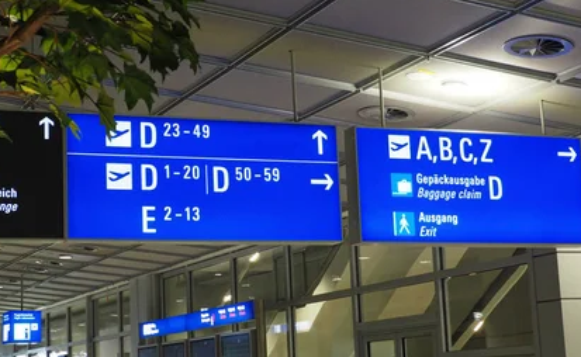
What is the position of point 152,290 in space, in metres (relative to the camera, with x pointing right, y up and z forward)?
(-2.56, -2.08, 18.88)

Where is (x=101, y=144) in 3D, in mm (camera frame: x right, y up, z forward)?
(-1124, 206, 6057)

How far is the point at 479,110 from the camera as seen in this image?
329 inches

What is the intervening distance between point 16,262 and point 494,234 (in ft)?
36.8

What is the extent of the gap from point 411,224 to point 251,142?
44.6 inches

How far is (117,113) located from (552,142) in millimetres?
2947

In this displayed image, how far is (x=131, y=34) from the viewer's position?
2.37 m

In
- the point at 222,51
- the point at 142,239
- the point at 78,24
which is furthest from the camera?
the point at 222,51

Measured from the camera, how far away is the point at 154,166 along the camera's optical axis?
20.0 feet

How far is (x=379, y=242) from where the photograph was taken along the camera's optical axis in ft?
20.7

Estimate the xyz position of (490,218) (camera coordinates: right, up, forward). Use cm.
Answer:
(129, -26, 665)

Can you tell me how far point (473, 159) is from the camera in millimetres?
6704

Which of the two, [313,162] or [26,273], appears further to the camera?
[26,273]

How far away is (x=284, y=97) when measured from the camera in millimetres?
8105

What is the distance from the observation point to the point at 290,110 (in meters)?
8.50

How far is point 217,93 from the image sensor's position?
26.3 ft

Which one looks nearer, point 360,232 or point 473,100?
point 360,232

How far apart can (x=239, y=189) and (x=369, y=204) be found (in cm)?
82

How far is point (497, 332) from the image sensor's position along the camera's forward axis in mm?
10312

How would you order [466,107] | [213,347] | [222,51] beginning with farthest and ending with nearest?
[213,347], [466,107], [222,51]

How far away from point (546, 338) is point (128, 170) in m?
5.10

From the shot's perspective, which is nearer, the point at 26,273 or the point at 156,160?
the point at 156,160

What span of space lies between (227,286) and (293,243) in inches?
414
